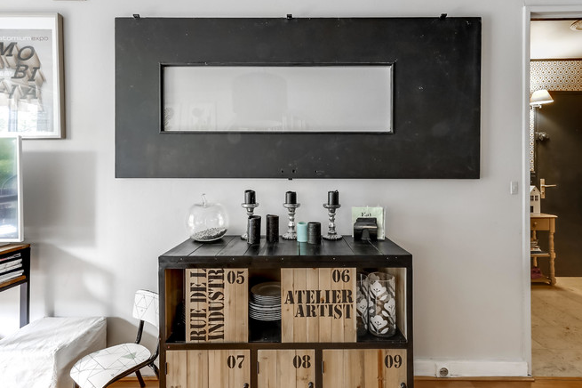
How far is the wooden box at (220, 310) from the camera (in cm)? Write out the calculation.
Opposite edges: (216, 268), (216, 342)
Physical size ≈ 33.7 cm
Size in pixels = 342 - 268 = 74 px
Focal length ≈ 400 px
Depth = focal length × physical size / size in pixels = 400 × 33.7 / 74 = 182.2 cm
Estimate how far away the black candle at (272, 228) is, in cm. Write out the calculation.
Opposite edges: (272, 214), (272, 243)
Physical size ≈ 15.4 cm
Size in pixels = 243 - 214 = 29 px
Depth = focal length × physical size / size in pixels = 400 × 15.4 / 29 = 212.4 cm
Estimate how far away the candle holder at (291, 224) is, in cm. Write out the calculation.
Opposite edges: (291, 204), (288, 240)
Physical size ≈ 20.3 cm
Size in pixels = √((291 - 288)² + (240 - 204)²) = 36 px
Depth = focal length × physical size / size in pixels = 400 × 20.3 / 36 = 225.6 cm
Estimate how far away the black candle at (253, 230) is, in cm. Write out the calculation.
Opposite edges: (254, 215), (253, 245)
Physical size ≈ 15.9 cm
Size in pixels = √((254 - 253)² + (245 - 215)²) = 30 px
Depth = focal length × physical size / size in pixels = 400 × 15.9 / 30 = 212.0 cm
